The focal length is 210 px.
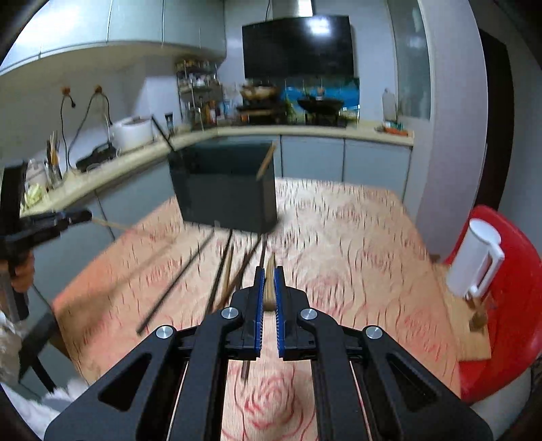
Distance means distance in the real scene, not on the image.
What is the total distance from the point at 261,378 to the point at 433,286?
281 mm

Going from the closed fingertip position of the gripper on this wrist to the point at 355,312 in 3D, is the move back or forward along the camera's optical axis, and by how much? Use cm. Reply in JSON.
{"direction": "forward", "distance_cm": 10.4}

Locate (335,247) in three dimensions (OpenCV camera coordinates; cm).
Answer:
(11.6, 4.4, 34.9)

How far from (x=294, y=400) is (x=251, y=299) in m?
0.16

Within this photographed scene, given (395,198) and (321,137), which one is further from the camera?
(321,137)

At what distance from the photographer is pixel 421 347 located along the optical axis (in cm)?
16.6

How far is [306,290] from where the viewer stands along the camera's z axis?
274 mm

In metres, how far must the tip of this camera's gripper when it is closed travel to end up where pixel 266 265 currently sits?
0.19

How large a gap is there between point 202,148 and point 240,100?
61.00 inches

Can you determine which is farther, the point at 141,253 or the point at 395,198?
the point at 395,198

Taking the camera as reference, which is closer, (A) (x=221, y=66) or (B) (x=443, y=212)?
(B) (x=443, y=212)

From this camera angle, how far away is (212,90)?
1.49 metres

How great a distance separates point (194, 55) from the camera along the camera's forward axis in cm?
115.6

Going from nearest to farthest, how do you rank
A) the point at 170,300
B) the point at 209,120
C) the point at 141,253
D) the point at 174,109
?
the point at 170,300
the point at 141,253
the point at 174,109
the point at 209,120

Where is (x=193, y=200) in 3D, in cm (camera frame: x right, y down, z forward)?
(-15.6, -4.5, 40.8)

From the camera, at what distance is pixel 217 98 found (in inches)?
61.93

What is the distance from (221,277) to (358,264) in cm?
21.6

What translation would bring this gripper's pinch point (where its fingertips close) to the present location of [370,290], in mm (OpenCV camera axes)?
(143, 60, 132)

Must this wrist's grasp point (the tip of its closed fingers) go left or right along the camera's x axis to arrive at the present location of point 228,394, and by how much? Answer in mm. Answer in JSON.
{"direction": "left", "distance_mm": 43}

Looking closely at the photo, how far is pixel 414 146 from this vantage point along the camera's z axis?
33.00 inches

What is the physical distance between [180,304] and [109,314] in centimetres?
12.8

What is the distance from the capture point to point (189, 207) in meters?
0.42

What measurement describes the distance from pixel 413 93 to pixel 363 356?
1318 mm

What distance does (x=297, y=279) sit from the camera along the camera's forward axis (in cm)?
29.4

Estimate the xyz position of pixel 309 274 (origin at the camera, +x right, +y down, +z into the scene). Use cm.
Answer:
(6.0, 7.8, 30.1)

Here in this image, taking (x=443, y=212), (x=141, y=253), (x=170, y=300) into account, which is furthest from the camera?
(x=443, y=212)

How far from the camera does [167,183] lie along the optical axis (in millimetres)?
964
